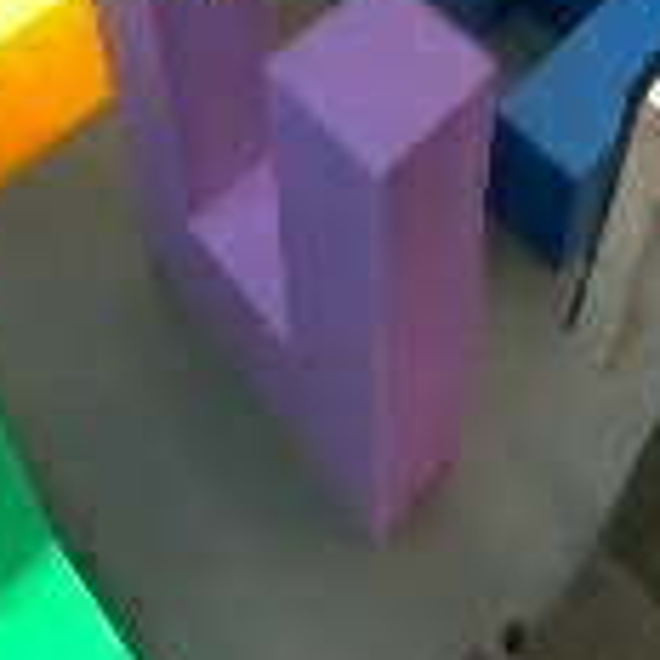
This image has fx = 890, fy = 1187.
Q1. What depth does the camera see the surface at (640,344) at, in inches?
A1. ~9.8 inches

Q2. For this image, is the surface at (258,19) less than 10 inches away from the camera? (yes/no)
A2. yes

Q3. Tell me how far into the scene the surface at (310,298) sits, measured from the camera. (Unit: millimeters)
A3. ~188 millimeters

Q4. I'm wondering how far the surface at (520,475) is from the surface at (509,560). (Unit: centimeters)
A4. ~1.9 centimeters

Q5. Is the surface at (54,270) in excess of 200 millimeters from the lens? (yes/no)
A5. yes

